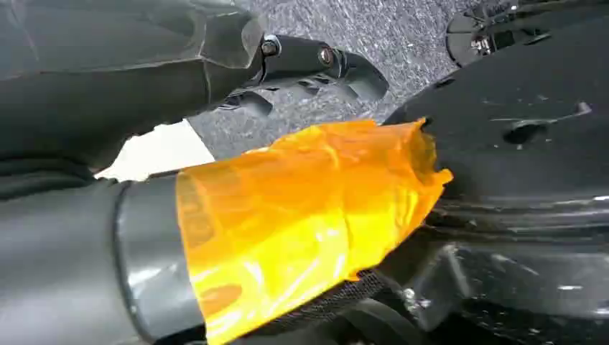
Query: Now find how far the surface at (473, 216) is from the surface at (536, 54). I need it in mm. A rough figure will do. Leave out the unit.
Result: 71
Query: Now find how far the surface at (431, 59) is from the surface at (582, 42). I need it in mm. A rough figure will do. Leave out the unit.
Result: 546
Query: Now find how far the surface at (533, 310) is from the surface at (440, 313). I need it in mm. A rough figure will do. Leave out the unit.
Result: 17
Query: Compare the depth of the surface at (582, 42) and the surface at (473, 216); which is closer to the camera?
Result: surface at (473, 216)
Query: Looking at this photo, what's the depth of the surface at (432, 21)? I need it in mm. A rough figure will do. Leave out the unit.
Result: 547
Query: Which object has the greater depth, the surface at (533, 310) or the surface at (536, 54)?
Result: surface at (536, 54)
